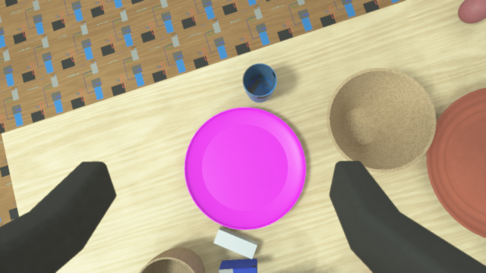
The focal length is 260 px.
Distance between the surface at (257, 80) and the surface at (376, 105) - 0.182 m
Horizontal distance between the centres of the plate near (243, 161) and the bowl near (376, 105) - 0.188 m
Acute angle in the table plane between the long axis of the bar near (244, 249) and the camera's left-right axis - 21 degrees
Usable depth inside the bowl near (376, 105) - 0.067 m
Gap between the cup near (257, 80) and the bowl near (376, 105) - 0.075 m
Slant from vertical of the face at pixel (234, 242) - 90 degrees
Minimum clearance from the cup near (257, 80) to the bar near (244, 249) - 0.200 m
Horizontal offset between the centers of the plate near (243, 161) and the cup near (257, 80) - 0.125 m
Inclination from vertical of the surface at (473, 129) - 90 degrees
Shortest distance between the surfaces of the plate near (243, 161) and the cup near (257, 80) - 0.011 m
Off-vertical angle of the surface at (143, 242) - 90 degrees
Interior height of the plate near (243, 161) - 0.011 m
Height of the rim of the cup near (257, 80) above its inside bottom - 0.051 m
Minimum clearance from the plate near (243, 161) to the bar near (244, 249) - 0.007 m
